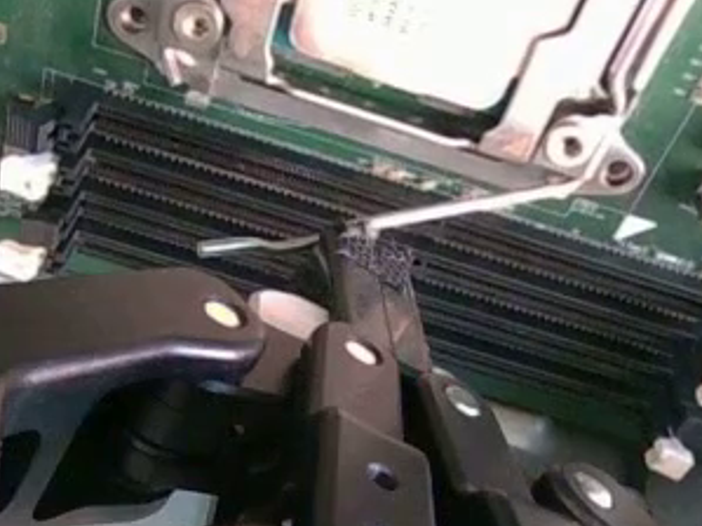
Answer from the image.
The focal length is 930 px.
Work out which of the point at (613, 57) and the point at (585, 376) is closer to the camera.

The point at (613, 57)

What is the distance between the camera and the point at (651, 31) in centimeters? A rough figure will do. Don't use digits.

Sixteen centimetres

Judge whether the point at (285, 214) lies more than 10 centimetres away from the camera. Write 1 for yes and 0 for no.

1

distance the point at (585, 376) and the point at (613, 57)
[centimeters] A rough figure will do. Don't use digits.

Eight centimetres

